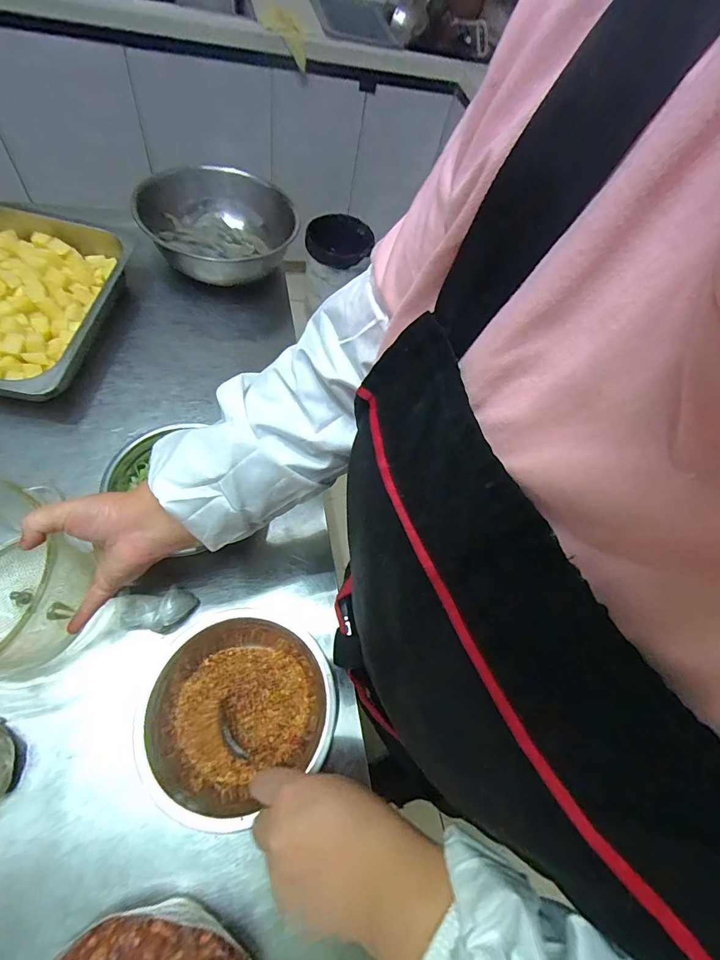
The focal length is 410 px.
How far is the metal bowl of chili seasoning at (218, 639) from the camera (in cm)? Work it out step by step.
Endpoints: (234, 610), (232, 832)
Real size ≈ 21.2 cm
Size in the image = sqrt((234 - 232)^2 + (832 - 610)^2) = 222 px
Distance = focal length * real size / size in the image = 410 * 21.2 / 222 = 39.2 cm
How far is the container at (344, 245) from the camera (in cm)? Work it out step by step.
Endpoints: (304, 241), (375, 241)
Real size ≈ 26.4 cm
Size in the image = 375 - 304 = 71 px
Distance = focal length * real size / size in the image = 410 * 26.4 / 71 = 152.5 cm
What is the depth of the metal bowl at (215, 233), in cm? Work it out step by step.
Endpoints: (134, 219), (298, 219)
Real size ≈ 27.7 cm
Size in the image = 298 - 134 = 164 px
Distance = focal length * real size / size in the image = 410 * 27.7 / 164 = 69.2 cm
